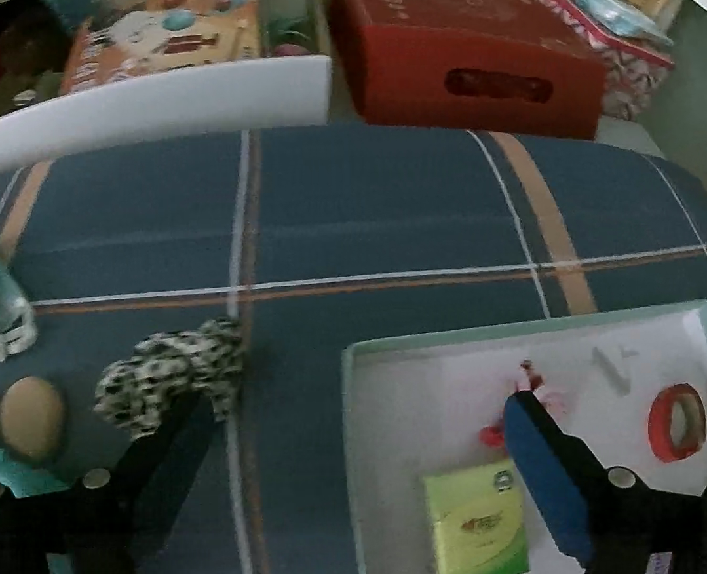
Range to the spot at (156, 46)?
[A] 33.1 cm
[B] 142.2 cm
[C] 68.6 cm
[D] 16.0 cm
[A] 33.1 cm
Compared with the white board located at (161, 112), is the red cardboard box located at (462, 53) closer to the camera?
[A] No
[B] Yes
[A] No
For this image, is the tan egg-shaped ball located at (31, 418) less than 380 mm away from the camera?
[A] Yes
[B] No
[A] Yes
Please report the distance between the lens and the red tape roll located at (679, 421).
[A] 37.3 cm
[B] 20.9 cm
[B] 20.9 cm
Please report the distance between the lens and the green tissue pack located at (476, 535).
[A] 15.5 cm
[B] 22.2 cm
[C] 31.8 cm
[A] 15.5 cm
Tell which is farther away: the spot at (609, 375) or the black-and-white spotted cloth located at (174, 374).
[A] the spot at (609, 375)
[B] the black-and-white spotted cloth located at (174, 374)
[A] the spot at (609, 375)
